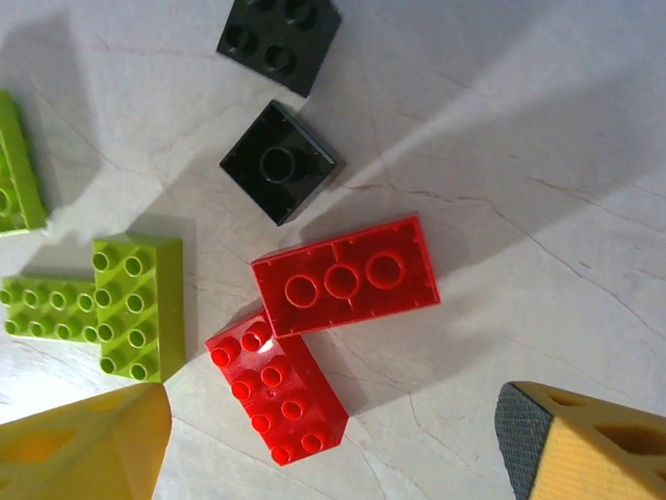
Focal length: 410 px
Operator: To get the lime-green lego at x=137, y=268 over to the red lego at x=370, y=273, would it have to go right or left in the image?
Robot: right
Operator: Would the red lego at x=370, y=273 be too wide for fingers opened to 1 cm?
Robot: yes
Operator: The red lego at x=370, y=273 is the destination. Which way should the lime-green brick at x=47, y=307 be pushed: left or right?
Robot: right
